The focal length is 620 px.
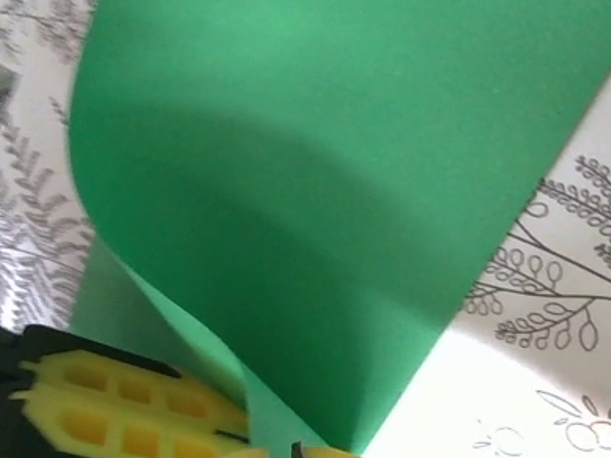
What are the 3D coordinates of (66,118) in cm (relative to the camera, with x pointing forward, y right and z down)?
(17.1, -6.7, -3.1)

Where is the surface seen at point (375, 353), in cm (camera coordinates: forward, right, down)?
(12.6, 1.4, 2.5)

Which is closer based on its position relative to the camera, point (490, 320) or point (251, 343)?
point (490, 320)

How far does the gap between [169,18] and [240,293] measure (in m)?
0.066

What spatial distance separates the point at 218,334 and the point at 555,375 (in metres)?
0.078

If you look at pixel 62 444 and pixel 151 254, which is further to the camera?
pixel 151 254

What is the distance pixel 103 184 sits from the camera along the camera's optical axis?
16.1cm

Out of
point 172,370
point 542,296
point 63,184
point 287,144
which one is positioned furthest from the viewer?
point 63,184

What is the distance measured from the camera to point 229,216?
0.465 feet

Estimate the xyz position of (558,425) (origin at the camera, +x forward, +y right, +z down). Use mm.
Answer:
(107, 44, 34)

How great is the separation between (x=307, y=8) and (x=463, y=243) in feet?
0.176

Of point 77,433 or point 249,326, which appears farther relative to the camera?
point 249,326

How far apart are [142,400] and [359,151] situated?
2.97 inches

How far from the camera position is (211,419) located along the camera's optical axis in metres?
0.139

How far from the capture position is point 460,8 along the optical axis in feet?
0.338

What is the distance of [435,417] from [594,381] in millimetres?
31

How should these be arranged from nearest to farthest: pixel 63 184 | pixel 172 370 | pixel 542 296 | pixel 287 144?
pixel 542 296, pixel 287 144, pixel 172 370, pixel 63 184

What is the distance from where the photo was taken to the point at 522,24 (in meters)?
0.098

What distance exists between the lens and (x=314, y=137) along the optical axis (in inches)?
4.89

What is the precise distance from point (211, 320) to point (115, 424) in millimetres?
39

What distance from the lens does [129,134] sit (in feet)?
0.501

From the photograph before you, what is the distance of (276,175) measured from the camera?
13.2 cm

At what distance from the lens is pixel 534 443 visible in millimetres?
110
